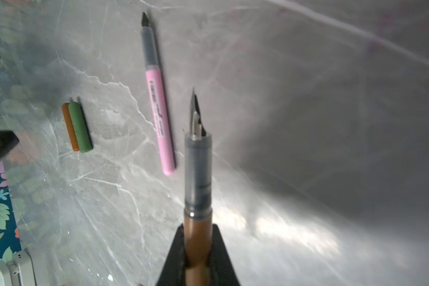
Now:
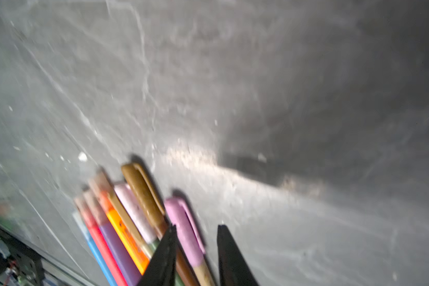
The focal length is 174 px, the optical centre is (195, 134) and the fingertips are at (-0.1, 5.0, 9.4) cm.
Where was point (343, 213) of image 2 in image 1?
out of view
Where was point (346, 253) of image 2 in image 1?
out of view
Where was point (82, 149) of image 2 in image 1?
[109, 271]
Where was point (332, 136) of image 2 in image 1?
out of view
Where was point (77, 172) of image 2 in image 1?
out of view
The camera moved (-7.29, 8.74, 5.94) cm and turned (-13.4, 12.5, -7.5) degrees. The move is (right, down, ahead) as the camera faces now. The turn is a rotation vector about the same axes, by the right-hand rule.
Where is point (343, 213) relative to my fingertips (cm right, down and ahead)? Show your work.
Same point in image 1: out of view, so can't triangulate
Depth ≈ 10.5 cm
Right of the camera ≈ 8.9 cm
Down from the camera ≈ 4.5 cm
Offset = (right, down, depth) − fingertips = (8.9, 4.5, 10.5) − (-0.1, 5.0, 9.4) = (9.0, -0.5, 1.1) cm
Between the fingers? no
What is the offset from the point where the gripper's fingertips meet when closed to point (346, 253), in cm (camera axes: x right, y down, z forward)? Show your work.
Same point in image 1: out of view, so can't triangulate
Depth ≈ 11.1 cm
Right of the camera ≈ 9.7 cm
Down from the camera ≈ 7.2 cm
Offset = (right, down, depth) − fingertips = (9.7, 7.2, 11.1) − (-0.1, 5.0, 9.4) = (9.8, 2.2, 1.7) cm
Between the fingers? no
